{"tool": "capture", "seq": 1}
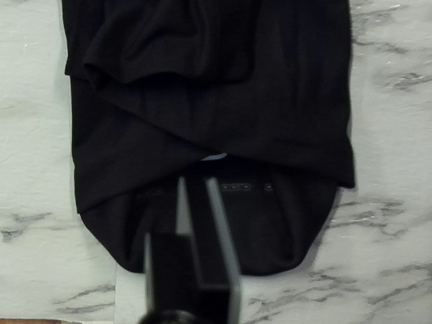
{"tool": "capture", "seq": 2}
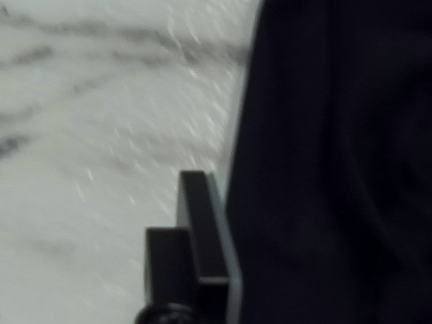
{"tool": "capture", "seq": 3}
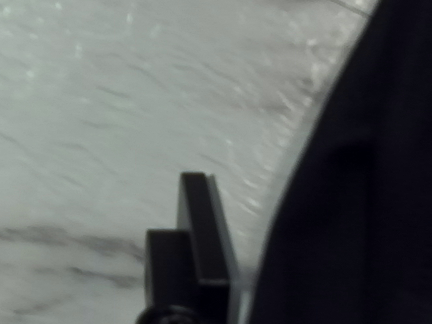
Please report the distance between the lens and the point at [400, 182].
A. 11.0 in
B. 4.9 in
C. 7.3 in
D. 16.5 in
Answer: C
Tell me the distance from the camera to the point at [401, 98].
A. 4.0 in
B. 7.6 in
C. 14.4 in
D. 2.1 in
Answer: B
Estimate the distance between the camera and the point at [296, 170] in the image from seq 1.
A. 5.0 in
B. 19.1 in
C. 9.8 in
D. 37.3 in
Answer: B
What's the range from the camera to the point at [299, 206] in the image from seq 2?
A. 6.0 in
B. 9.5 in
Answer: B
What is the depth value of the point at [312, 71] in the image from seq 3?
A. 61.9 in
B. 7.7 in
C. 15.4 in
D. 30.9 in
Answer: B
